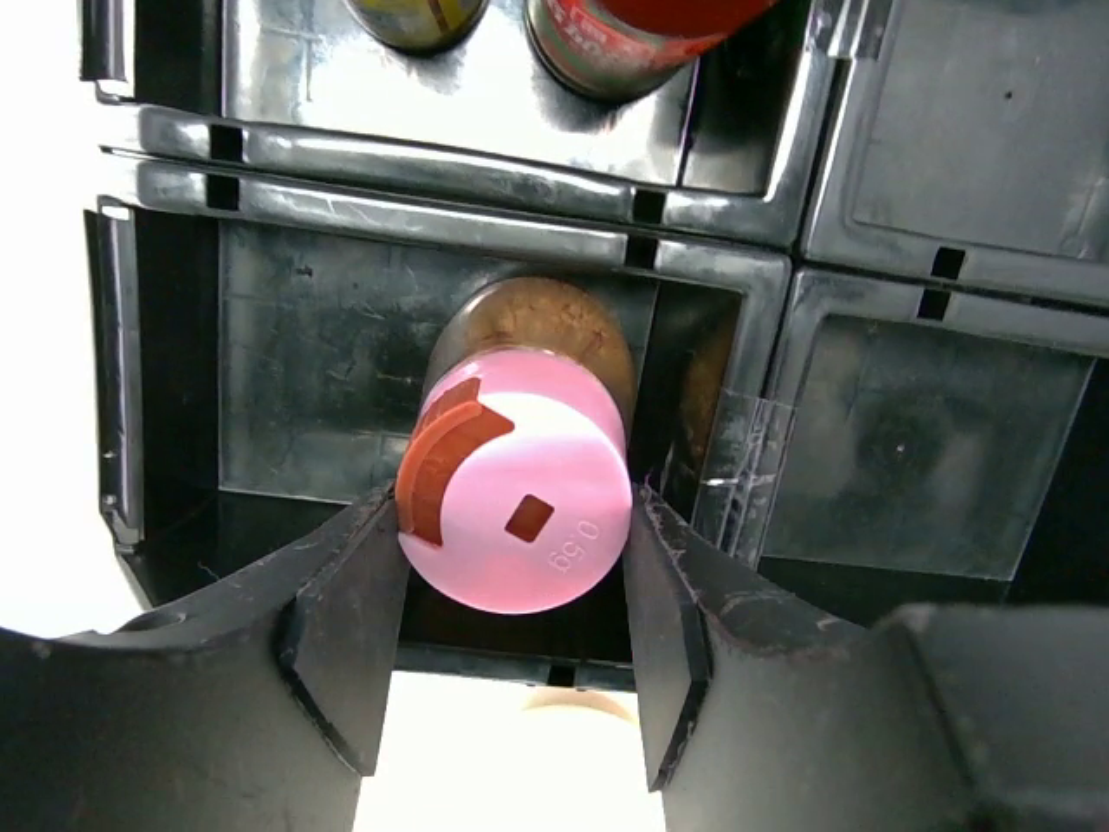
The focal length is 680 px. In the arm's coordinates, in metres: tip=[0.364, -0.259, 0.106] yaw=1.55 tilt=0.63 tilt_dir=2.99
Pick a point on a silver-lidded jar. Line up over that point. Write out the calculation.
Silver-lidded jar: at (434, 30)
Where the gripper would land: (516, 498)
Gap right in the image ≈ -0.018 m
Gap up in the image ≈ 0.110 m
Image right, in the arm's axes = (cos(yaw), sin(yaw)) = (cos(1.55), sin(1.55)) = (0.021, 1.000)
Image up, in the arm's axes = (-sin(yaw), cos(yaw)) = (-1.000, 0.021)
Move = gap right × image right + gap up × image up = -0.018 × (0.021, 1.000) + 0.110 × (-1.000, 0.021) = (-0.110, -0.016) m
New position = tip + move = (0.364, -0.259) + (-0.110, -0.016) = (0.254, -0.275) m
Length of the move = √((-0.110)² + (-0.016)²) = 0.111 m
Lined up to begin with (within 0.02 m)? 0.111 ≥ 0.02, so no
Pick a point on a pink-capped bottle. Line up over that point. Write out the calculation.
Pink-capped bottle: at (513, 489)
Where the gripper would land: (516, 498)
Gap right in the image ≈ -0.001 m
Gap up in the image ≈ 0.010 m
Image right, in the arm's axes = (cos(yaw), sin(yaw)) = (cos(1.55), sin(1.55)) = (0.021, 1.000)
Image up, in the arm's axes = (-sin(yaw), cos(yaw)) = (-1.000, 0.021)
Move = gap right × image right + gap up × image up = -0.001 × (0.021, 1.000) + 0.010 × (-1.000, 0.021) = (-0.010, -0.001) m
New position = tip + move = (0.364, -0.259) + (-0.010, -0.001) = (0.354, -0.260) m
Length of the move = √((-0.010)² + (-0.001)²) = 0.010 m
Lined up to begin with (within 0.02 m)? 0.010 < 0.02, so yes
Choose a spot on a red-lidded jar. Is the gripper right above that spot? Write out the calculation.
Red-lidded jar: at (614, 51)
Where the gripper would land: (516, 498)
Gap right in the image ≈ 0.023 m
Gap up in the image ≈ 0.094 m
Image right, in the arm's axes = (cos(yaw), sin(yaw)) = (cos(1.55), sin(1.55)) = (0.021, 1.000)
Image up, in the arm's axes = (-sin(yaw), cos(yaw)) = (-1.000, 0.021)
Move = gap right × image right + gap up × image up = 0.023 × (0.021, 1.000) + 0.094 × (-1.000, 0.021) = (-0.094, 0.025) m
New position = tip + move = (0.364, -0.259) + (-0.094, 0.025) = (0.270, -0.234) m
Length of the move = √((-0.094)² + 0.025²) = 0.097 m
Lined up (within 0.02 m)? 0.097 ≥ 0.02, so no
